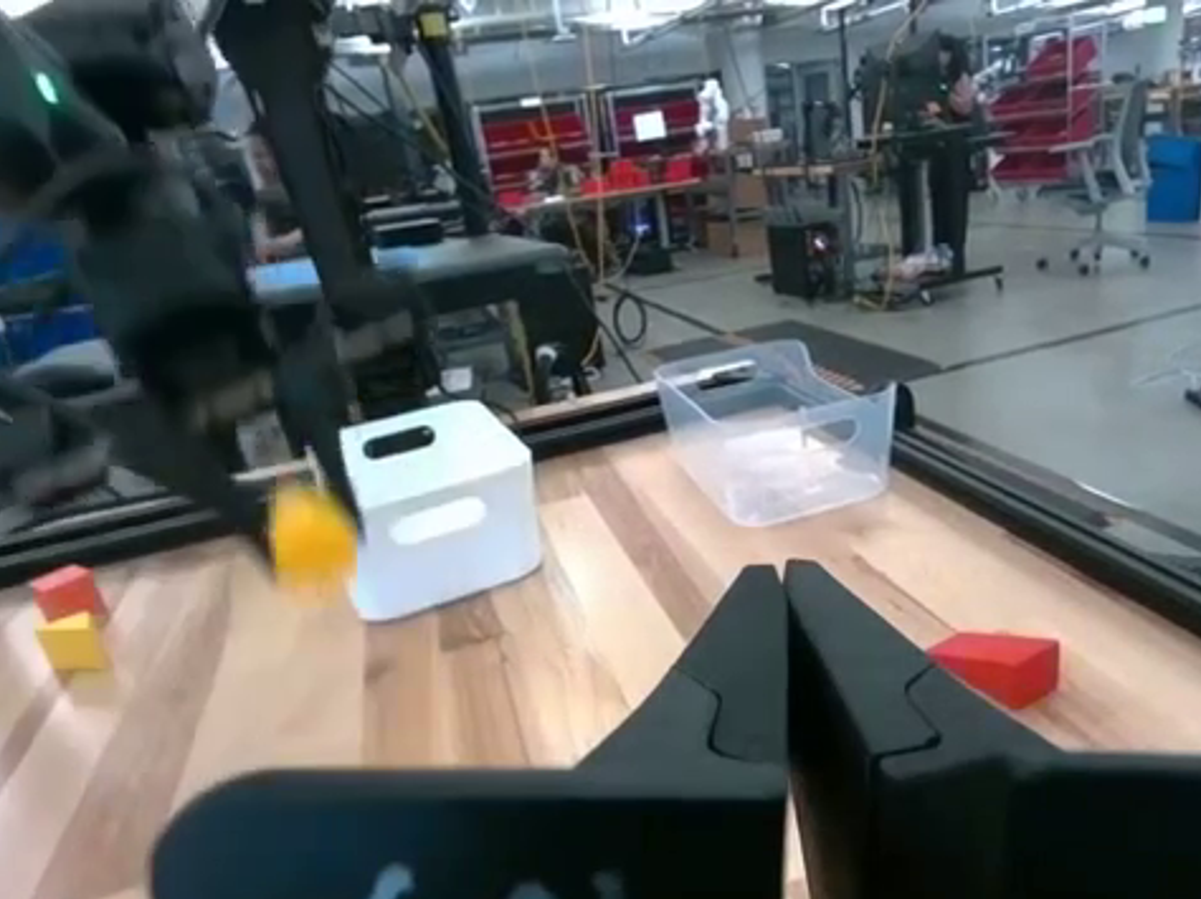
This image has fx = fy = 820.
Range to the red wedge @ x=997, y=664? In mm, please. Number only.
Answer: 377
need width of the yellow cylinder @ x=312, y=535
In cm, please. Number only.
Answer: 3.4
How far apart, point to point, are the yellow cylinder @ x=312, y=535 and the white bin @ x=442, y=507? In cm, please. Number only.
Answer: 19.5
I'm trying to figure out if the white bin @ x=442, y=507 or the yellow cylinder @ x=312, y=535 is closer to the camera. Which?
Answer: yellow cylinder
